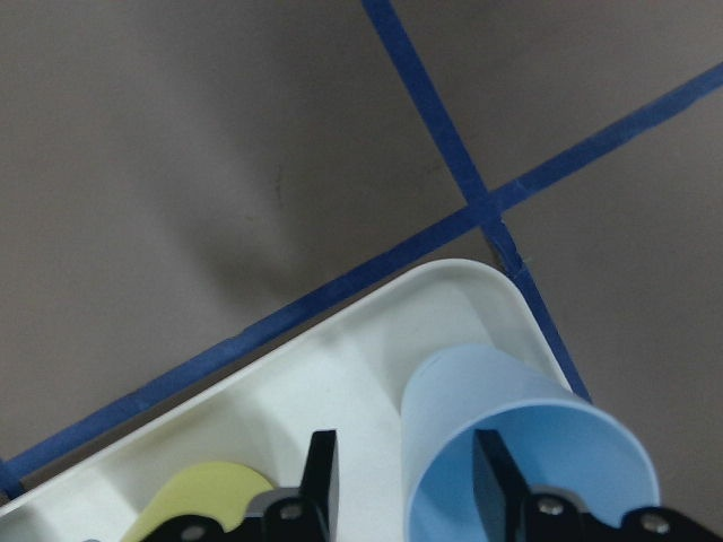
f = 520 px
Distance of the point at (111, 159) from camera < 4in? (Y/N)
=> N
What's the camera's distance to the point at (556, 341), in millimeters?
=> 235
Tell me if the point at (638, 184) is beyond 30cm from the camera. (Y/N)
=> N
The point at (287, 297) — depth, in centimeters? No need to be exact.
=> 22
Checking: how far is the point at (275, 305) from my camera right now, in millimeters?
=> 222
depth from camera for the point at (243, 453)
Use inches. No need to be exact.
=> 9
